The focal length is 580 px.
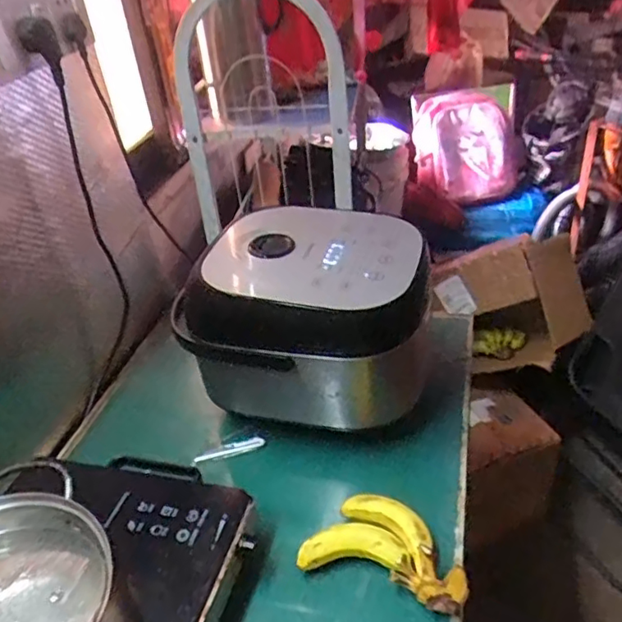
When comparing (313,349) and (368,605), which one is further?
(313,349)

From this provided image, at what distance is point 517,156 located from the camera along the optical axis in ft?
7.218

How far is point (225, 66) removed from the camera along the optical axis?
112.0 centimetres

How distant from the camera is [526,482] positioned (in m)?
1.543

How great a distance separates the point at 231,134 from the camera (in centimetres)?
113.9

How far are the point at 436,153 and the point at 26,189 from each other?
1.715 metres

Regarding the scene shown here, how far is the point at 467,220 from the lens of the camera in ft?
7.320

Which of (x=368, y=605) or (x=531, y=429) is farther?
(x=531, y=429)

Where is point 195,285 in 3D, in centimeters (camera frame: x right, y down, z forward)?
(-15.1, -3.3, 76.2)

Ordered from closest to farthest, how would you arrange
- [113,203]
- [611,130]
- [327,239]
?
1. [327,239]
2. [113,203]
3. [611,130]

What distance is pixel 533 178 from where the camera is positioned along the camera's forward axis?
2.257m

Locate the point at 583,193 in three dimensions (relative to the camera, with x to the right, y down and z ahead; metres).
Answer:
(0.982, -0.425, 2.103)

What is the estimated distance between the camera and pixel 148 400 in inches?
39.56

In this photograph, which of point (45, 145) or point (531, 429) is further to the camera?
point (531, 429)

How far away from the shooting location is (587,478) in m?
1.573

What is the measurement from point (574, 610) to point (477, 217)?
1341mm

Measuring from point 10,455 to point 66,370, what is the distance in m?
0.161

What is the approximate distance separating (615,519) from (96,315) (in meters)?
1.379

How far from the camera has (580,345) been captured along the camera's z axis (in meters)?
1.652

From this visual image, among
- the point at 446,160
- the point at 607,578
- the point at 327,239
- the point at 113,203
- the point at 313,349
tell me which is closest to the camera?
the point at 313,349

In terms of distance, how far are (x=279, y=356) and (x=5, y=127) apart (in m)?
0.484

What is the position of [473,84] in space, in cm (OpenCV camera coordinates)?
(70.4, -97.7, 251.8)

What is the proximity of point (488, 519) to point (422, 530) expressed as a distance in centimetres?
101.7
